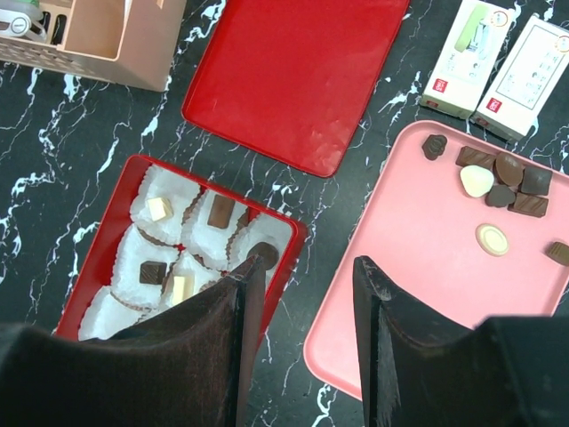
Which thirds line could the red box at <94, 277> reach without crossing the centre of the frame: left or right? Return JSON. Answer: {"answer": "left"}
Which side border of the image, left or right, has more space between it and the pink tray at <421, 218>? Return JSON. Answer: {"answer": "left"}
If the hand sits mid-frame, which side of it, left or right, has less room to spare because of the red box at <94, 277>? Return JSON. Answer: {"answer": "left"}
